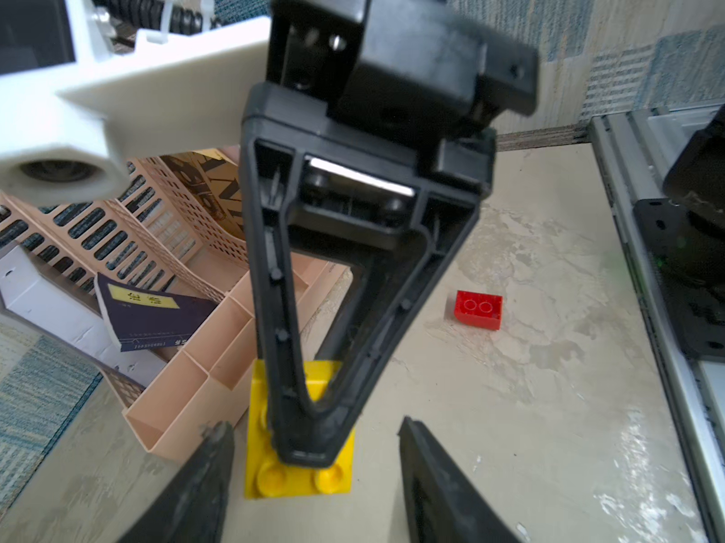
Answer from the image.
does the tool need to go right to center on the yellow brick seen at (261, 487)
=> no
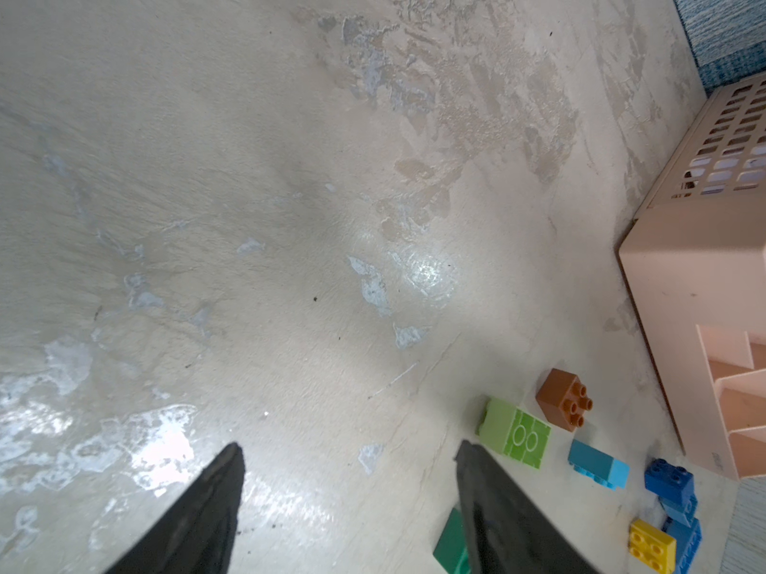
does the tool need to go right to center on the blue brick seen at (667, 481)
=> yes
